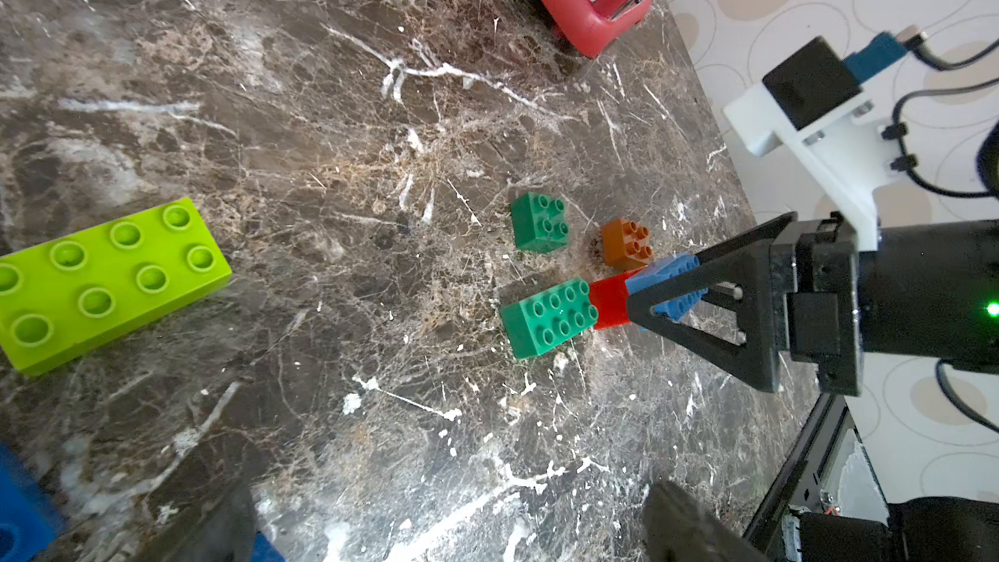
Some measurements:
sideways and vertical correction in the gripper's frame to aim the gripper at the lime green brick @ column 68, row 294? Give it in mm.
117 millimetres to the left; 27 millimetres up
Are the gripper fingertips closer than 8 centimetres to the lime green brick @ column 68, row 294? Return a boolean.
false
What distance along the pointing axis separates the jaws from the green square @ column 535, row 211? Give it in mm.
approximately 192 millimetres
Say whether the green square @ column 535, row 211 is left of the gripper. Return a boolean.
false
